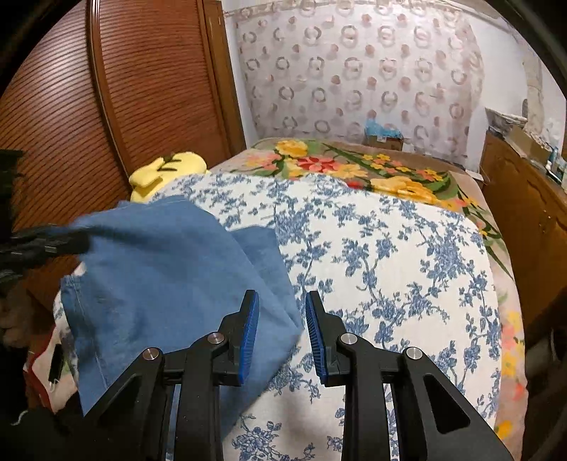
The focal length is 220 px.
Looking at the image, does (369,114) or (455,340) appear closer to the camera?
(455,340)

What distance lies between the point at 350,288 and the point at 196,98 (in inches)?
48.50

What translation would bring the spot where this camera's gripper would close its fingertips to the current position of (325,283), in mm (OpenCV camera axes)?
(59, 12, 166)

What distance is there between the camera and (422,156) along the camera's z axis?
4.077 feet

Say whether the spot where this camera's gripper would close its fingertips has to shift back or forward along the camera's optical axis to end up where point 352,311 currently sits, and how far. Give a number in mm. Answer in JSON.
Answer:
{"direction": "forward", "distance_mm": 134}

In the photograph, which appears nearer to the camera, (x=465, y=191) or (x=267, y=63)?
(x=465, y=191)

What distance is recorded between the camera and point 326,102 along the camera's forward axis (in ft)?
5.66

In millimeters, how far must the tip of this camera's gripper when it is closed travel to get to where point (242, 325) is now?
39

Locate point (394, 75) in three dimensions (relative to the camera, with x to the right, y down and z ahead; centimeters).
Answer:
(96.0, -143.1, 129.9)

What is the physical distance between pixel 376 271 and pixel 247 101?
2.33 meters

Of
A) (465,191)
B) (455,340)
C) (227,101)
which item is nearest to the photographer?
(455,340)

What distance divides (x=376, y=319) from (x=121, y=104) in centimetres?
107.6

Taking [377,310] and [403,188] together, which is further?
[403,188]

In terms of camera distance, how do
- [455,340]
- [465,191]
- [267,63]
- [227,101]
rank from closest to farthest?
[455,340]
[465,191]
[227,101]
[267,63]

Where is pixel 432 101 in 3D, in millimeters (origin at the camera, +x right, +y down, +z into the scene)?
(1287, -1226, 1277)

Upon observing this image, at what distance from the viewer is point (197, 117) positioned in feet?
3.40

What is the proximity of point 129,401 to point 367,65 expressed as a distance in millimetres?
2180

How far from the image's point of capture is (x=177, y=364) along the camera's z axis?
7.1 centimetres

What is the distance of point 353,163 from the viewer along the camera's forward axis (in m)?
1.17

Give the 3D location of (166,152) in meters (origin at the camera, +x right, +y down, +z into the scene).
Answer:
(-0.551, -0.455, 0.923)

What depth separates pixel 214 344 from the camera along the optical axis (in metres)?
0.08

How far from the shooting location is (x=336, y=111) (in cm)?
175.1

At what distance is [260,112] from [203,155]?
124.6 cm

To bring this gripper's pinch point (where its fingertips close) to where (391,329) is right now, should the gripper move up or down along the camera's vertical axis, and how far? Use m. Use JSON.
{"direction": "down", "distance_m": 0.065}

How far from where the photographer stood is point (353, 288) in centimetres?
28.6

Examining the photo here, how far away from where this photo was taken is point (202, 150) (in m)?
1.14

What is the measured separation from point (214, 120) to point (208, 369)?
140.0 centimetres
